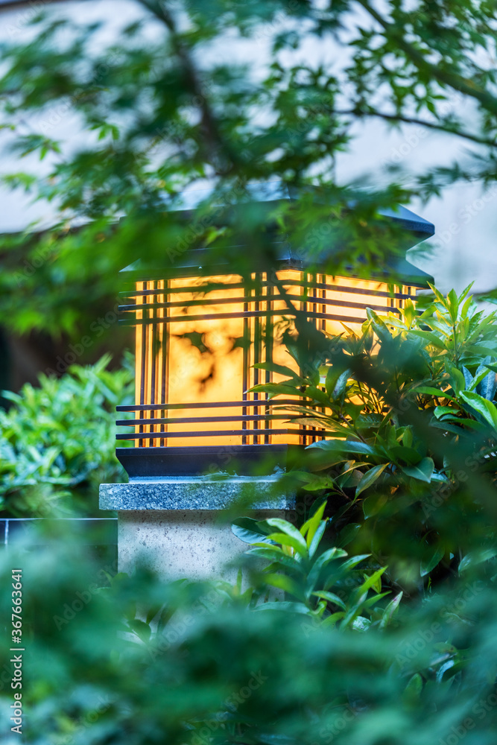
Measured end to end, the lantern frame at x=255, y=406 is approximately 0.6 metres.
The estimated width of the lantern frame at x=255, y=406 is 0.4 metres.
